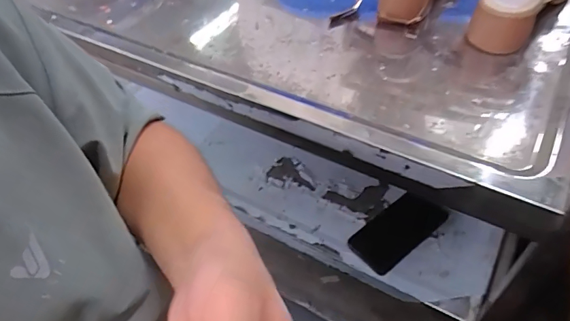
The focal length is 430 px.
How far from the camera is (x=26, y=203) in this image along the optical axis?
0.23 metres

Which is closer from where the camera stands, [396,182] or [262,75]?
[396,182]

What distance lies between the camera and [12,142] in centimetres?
22.7

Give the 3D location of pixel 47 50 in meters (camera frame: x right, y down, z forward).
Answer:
(-0.145, -0.067, 0.261)

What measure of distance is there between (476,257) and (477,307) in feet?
0.28

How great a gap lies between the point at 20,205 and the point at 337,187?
56.4 centimetres

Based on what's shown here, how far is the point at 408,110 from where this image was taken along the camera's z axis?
45.5cm

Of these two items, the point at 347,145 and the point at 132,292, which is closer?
the point at 132,292

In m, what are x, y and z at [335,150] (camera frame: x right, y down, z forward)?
(0.054, -0.011, 0.459)

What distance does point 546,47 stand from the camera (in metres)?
0.52

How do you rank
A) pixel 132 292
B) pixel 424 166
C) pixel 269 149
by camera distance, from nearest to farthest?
1. pixel 132 292
2. pixel 424 166
3. pixel 269 149

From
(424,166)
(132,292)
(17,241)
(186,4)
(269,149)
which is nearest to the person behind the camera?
(17,241)

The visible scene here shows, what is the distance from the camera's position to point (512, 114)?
17.55 inches

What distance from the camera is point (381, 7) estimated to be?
1.842 ft

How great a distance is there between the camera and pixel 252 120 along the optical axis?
0.51 metres

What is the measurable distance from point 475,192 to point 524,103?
0.451 feet

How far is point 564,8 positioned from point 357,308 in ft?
2.13

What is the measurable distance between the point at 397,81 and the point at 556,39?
0.20 m

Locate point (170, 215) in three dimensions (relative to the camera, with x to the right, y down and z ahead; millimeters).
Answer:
(-78, 37, 289)

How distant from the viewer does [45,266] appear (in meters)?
0.23

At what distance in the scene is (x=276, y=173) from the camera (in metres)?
0.76

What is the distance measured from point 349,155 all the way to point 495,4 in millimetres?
244

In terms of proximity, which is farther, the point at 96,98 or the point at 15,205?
the point at 96,98
